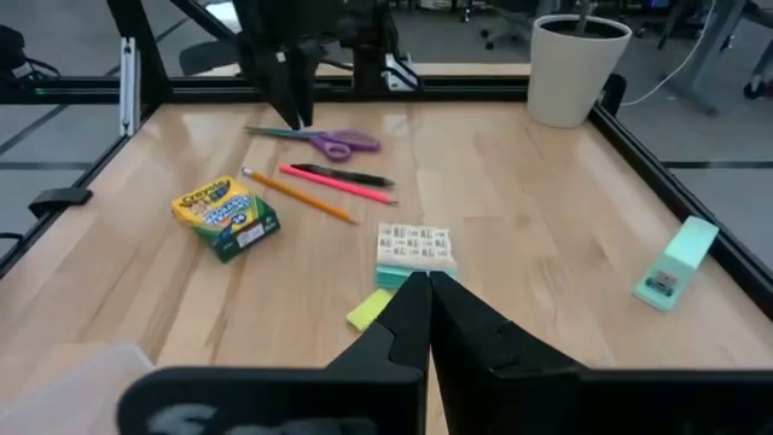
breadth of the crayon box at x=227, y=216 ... 7.0 centimeters
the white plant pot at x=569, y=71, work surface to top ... 13.5 centimeters
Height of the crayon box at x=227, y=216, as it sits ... 3.0 centimeters
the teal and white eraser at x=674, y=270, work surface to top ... 5.2 centimeters
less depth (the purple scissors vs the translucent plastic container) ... The translucent plastic container
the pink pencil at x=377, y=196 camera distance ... 47.1 centimeters
